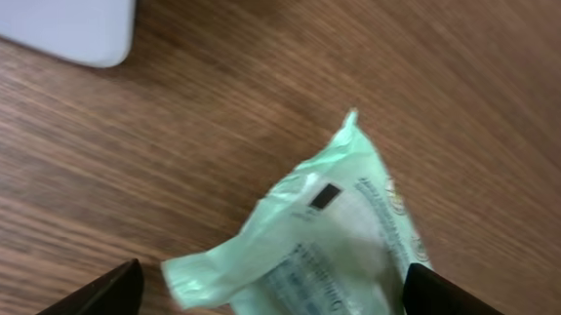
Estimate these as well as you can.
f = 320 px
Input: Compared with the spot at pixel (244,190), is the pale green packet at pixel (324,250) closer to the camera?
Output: Yes
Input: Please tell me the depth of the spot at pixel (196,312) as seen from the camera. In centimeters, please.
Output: 11.0 cm
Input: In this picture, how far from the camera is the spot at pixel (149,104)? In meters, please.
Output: 0.109 m
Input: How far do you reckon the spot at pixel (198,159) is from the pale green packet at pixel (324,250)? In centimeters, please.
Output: 5.5 cm
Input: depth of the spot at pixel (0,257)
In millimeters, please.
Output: 89 mm
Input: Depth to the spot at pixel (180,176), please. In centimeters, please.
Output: 11.2 cm
